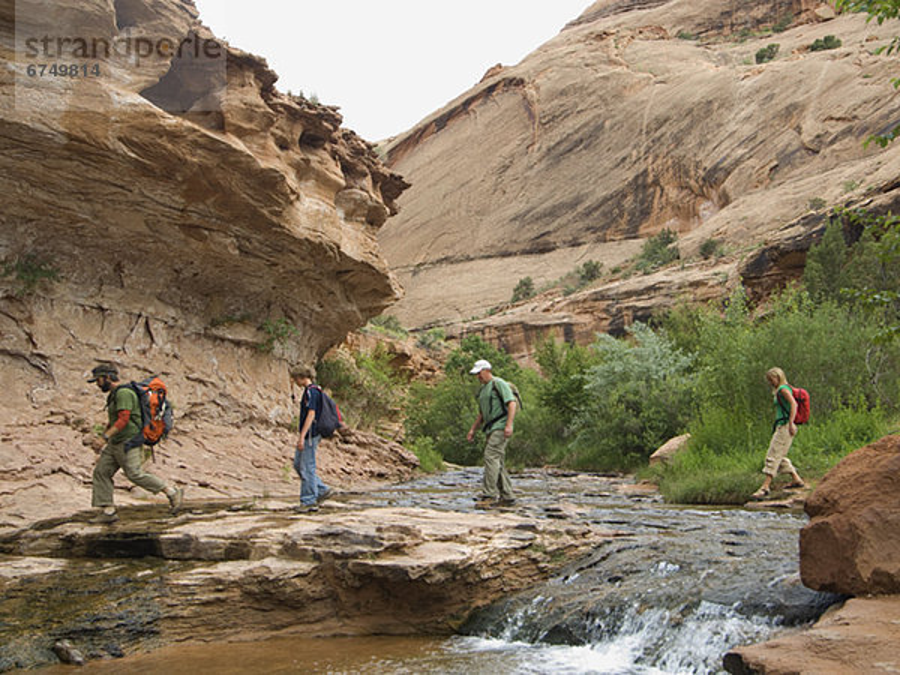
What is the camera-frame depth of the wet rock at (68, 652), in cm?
395.2
